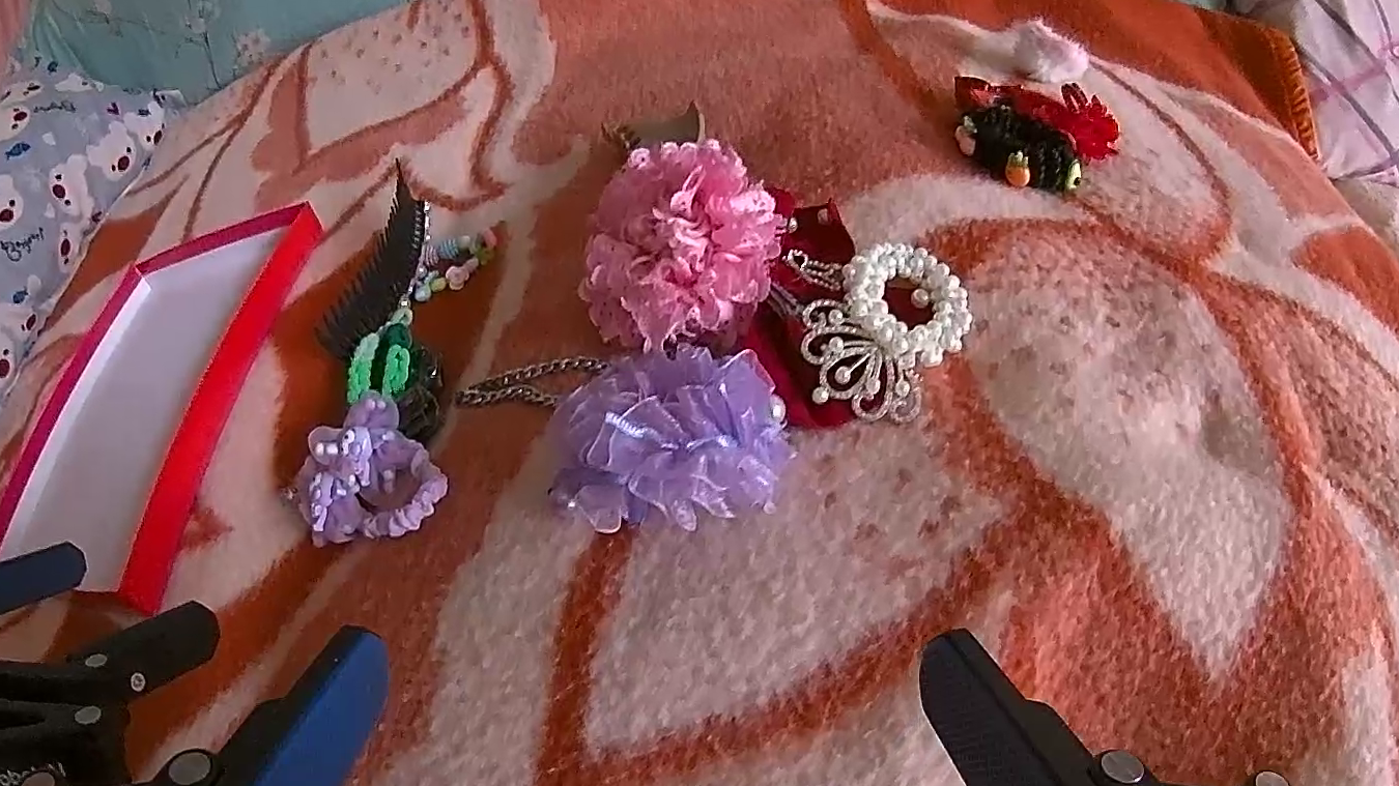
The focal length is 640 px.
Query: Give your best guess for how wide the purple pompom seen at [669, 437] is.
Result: Approx. 2.6 inches.
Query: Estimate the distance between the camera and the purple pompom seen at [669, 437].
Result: Approx. 6.7 inches.
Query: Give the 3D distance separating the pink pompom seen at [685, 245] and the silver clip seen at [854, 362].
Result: Approx. 2.9 inches.
